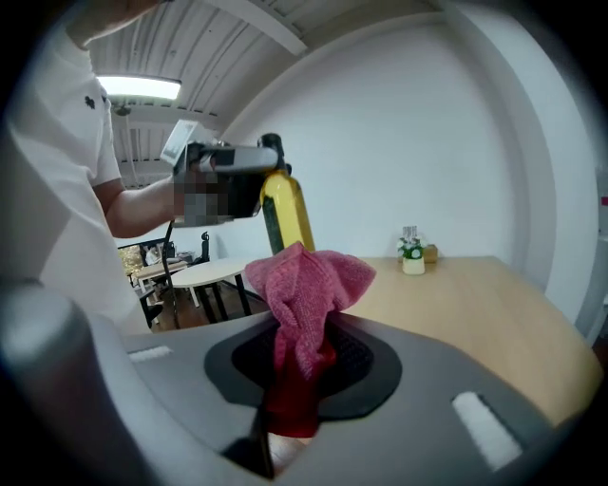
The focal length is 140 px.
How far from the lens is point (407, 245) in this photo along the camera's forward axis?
59.0 cm

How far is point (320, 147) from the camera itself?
3.373 ft

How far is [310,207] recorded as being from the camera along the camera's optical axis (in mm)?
1206

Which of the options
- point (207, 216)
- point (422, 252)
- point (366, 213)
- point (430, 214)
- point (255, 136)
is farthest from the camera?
point (255, 136)

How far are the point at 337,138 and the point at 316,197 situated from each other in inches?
19.56

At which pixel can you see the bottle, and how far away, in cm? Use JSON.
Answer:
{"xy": [288, 214], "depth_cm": 16.2}

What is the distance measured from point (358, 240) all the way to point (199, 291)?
60.11 inches

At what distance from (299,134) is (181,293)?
376.3cm

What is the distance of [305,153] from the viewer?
111.9 centimetres

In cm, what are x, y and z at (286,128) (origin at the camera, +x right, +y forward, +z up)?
(-18.5, 117.1, 108.6)

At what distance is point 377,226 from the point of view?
0.917 metres

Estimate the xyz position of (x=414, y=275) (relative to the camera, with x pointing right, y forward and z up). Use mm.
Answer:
(520, 579, -166)

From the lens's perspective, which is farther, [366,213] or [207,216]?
[366,213]

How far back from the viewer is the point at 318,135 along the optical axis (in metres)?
1.010

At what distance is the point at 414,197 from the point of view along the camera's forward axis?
0.736 m

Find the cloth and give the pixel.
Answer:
(304,294)

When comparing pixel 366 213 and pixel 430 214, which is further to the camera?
pixel 366 213

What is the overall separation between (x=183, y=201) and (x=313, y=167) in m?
1.121

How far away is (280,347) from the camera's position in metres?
0.076
